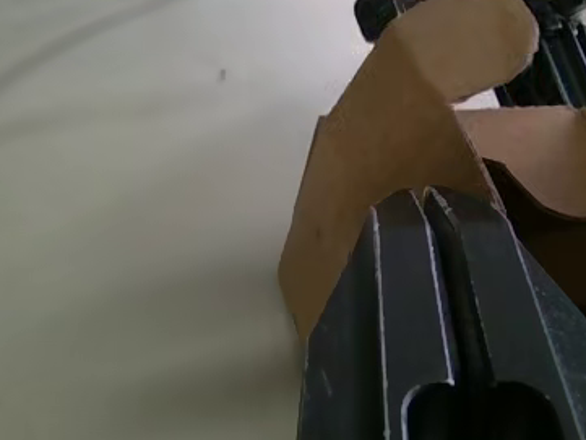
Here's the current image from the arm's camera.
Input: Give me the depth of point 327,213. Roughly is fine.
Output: The camera is 13 cm from point 327,213.
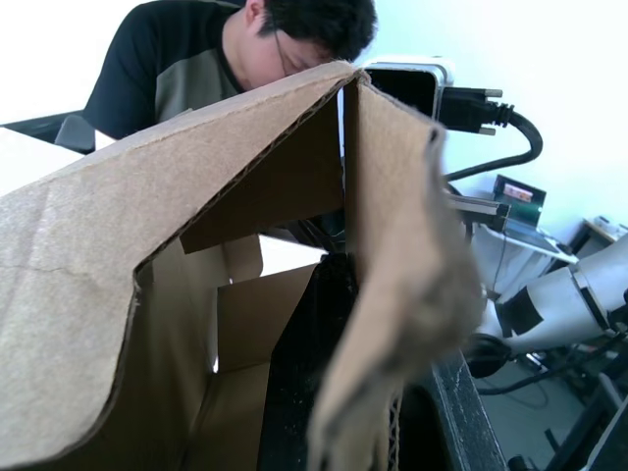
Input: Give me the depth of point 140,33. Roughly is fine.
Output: The camera is 77 cm from point 140,33.
